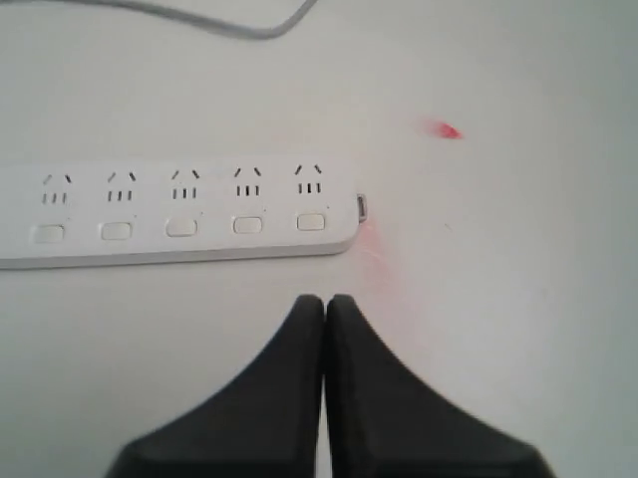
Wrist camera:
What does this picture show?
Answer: It shows a white power strip on a pale surface, with a grey cable above it and dark gripper fingers in the foreground.
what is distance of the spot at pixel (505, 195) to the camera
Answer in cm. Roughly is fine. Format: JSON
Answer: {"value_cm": 36}
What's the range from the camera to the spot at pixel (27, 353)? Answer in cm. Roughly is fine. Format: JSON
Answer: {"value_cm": 30}
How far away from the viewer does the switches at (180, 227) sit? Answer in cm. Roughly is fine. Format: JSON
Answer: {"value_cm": 32}
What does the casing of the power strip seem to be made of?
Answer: It seems to be made of white plastic.
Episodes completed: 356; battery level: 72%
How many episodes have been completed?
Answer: 356 episodes have been completed.
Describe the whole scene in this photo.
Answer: A white power strip with a row of three-slot sockets, each with a rectangular switch below it, lies on a pale surface. Part of a grey cable shows at the top, and there are reddish marks to the right of the strip. The dark fingers of a gripper reach in from the bottom.
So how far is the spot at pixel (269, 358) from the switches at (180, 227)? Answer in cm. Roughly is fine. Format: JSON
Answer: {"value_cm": 25}
